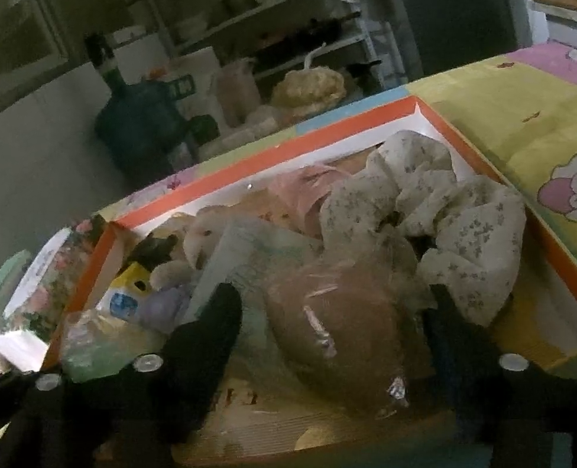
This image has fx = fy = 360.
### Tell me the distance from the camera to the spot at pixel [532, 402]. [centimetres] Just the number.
5.9

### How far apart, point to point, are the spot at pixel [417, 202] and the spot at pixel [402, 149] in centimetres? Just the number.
3.2

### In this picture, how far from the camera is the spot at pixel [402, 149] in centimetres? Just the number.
15.7

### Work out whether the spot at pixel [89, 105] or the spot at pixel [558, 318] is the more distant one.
spot at pixel [89, 105]

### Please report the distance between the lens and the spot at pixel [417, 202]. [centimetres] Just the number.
13.9

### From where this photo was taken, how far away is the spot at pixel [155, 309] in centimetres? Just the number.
18.9

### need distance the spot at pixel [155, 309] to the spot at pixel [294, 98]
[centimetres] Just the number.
109.3

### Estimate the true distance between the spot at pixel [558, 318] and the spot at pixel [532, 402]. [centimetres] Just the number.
7.7

